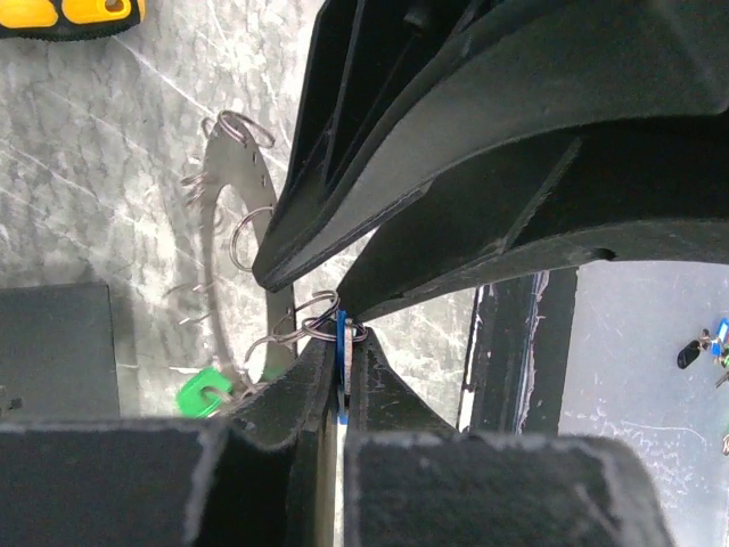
> Let me know the depth of the spot at pixel x=303, y=27.
30.4 cm.
> Let me know the depth of the spot at pixel x=445, y=51.
7.2 cm.
> Let me know the depth of the spot at pixel x=219, y=344.
28.5 cm.
> Let me know the depth of the spot at pixel x=65, y=244.
24.4 cm.
> Let me know the depth of the spot at pixel x=358, y=32.
10.6 cm.
> Let me know the depth of the spot at pixel x=48, y=386.
22.1 cm.
> I'd like the distance from the camera to the spot at pixel x=293, y=81.
30.2 cm.
> Estimate the true distance between the spot at pixel x=48, y=386 and the spot at pixel x=293, y=81.
21.2 cm.
